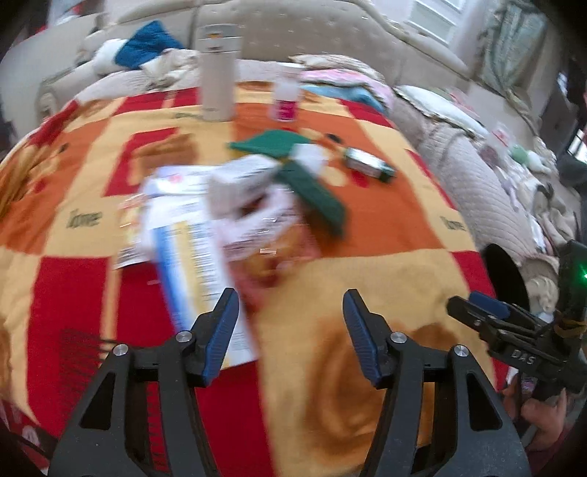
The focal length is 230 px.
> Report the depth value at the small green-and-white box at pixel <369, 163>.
28.5 cm.
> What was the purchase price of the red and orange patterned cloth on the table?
The photo cannot show its price.
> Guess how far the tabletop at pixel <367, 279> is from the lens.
20.6 cm.
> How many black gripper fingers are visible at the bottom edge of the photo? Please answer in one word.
Two
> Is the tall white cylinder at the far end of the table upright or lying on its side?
The tall white cylinder is standing upright.
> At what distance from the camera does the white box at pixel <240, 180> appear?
16.9 cm.
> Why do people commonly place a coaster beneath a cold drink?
A coaster protects the surface beneath it from moisture that condenses on the outside of the glass.
